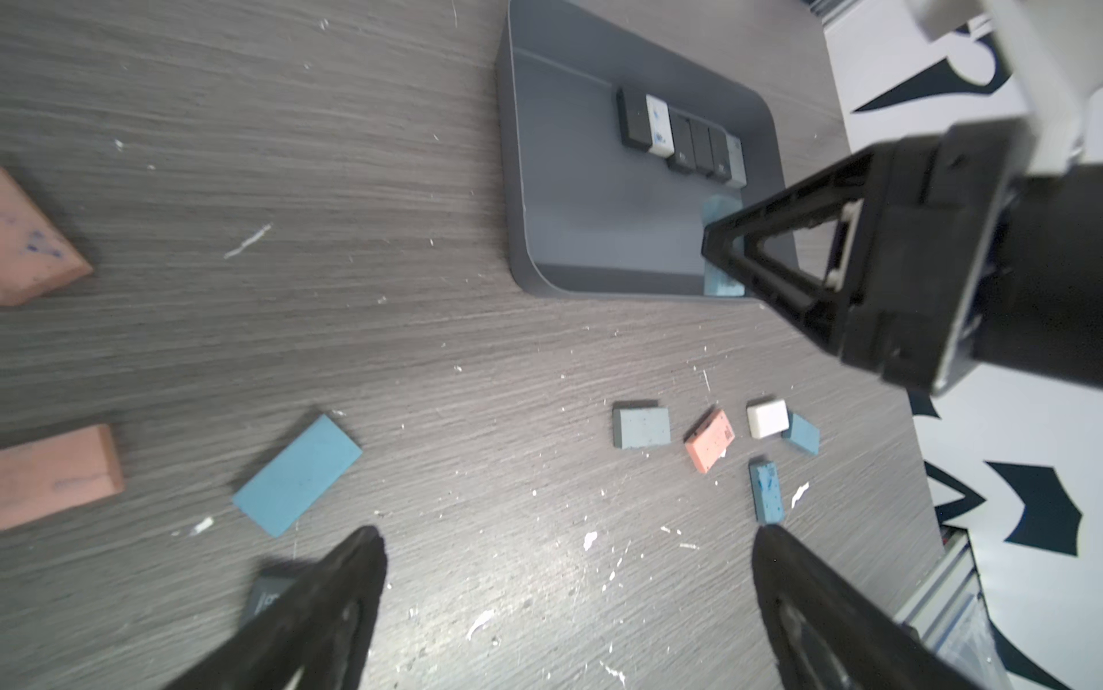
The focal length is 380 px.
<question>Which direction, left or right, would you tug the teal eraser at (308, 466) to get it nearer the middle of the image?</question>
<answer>right</answer>
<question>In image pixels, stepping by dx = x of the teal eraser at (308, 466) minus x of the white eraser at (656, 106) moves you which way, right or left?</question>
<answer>left</answer>
